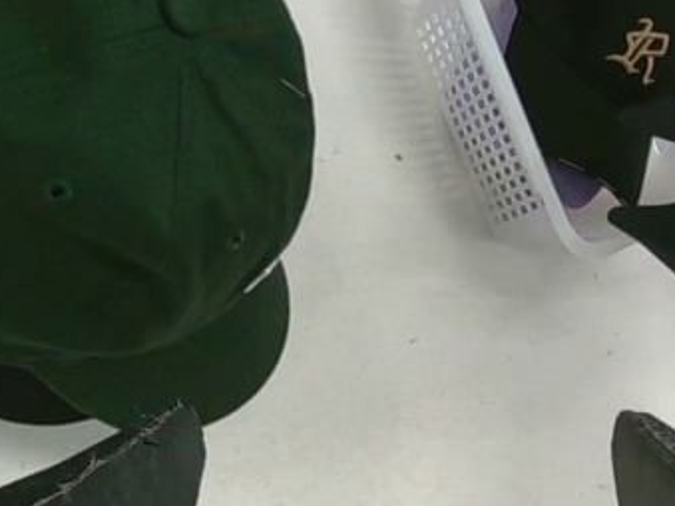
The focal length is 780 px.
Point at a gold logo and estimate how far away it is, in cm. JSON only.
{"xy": [644, 44], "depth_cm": 60.7}
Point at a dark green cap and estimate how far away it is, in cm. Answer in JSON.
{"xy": [64, 128], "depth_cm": 21.7}
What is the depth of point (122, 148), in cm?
22.7
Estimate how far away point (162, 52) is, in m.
0.23
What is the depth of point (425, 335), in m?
0.59
